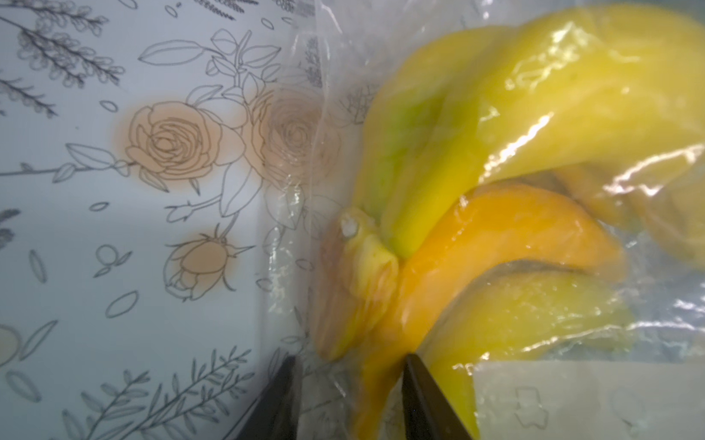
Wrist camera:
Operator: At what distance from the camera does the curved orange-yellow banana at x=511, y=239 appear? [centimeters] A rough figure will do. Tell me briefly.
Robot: The range from the camera to the curved orange-yellow banana at x=511, y=239 is 9 centimeters.
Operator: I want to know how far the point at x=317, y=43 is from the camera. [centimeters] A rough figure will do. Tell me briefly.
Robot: Relative to the camera, the point at x=317, y=43 sits at a depth of 13 centimeters.
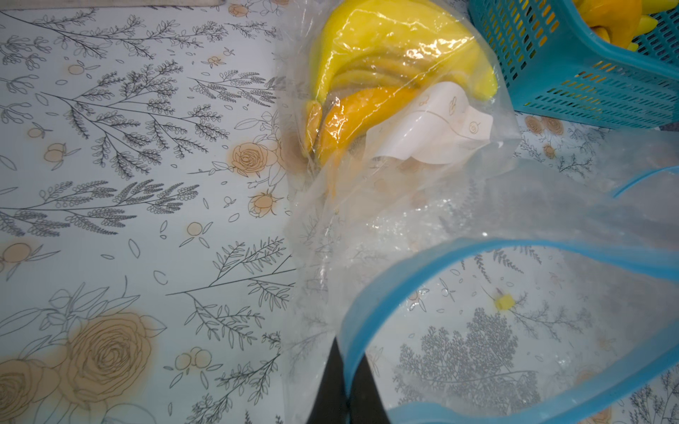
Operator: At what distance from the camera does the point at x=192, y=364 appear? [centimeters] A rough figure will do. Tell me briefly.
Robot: The range from the camera to the point at x=192, y=364 is 14 centimeters.
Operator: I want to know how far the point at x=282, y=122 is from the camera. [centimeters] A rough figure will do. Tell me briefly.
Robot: Relative to the camera, the point at x=282, y=122 sits at a depth of 21 centimeters.
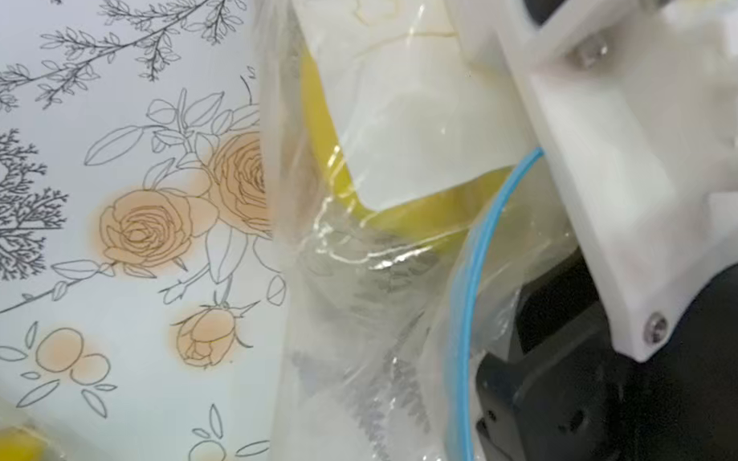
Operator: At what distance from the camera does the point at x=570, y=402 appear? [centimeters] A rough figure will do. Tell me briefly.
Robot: The range from the camera to the point at x=570, y=402 is 10 centimeters.
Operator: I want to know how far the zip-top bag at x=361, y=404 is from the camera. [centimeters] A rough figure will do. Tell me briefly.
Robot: Relative to the camera, the zip-top bag at x=361, y=404 sits at a depth of 19 centimeters.
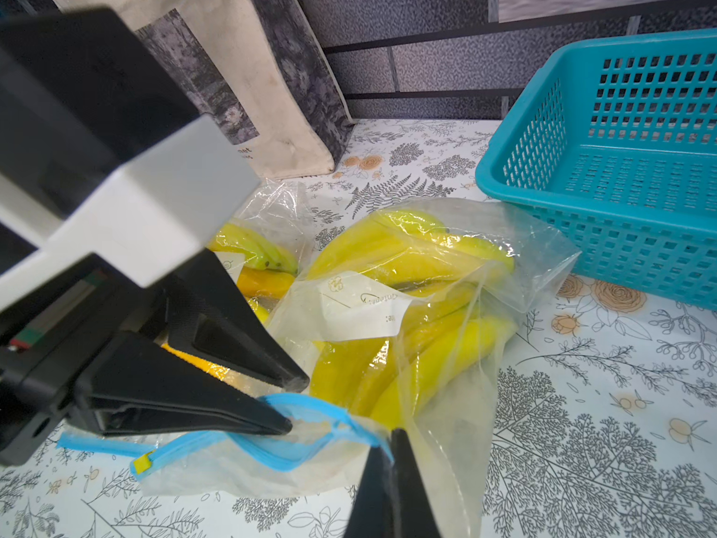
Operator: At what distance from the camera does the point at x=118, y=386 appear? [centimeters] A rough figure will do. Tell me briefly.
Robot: The range from the camera to the point at x=118, y=386 is 12 centimeters.
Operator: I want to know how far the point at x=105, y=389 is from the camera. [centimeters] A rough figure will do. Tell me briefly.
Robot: Relative to the camera, the point at x=105, y=389 sits at a depth of 12 centimeters.
